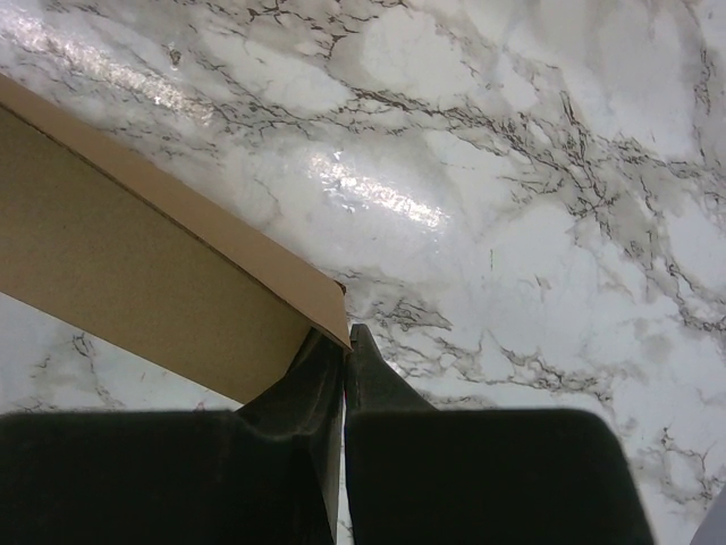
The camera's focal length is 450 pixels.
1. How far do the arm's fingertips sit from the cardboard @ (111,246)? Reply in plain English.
My estimate: 7.7 cm.
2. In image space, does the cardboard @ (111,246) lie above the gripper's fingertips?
Yes.
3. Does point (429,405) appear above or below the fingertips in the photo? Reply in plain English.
Point (429,405) appears below the fingertips in the photo.
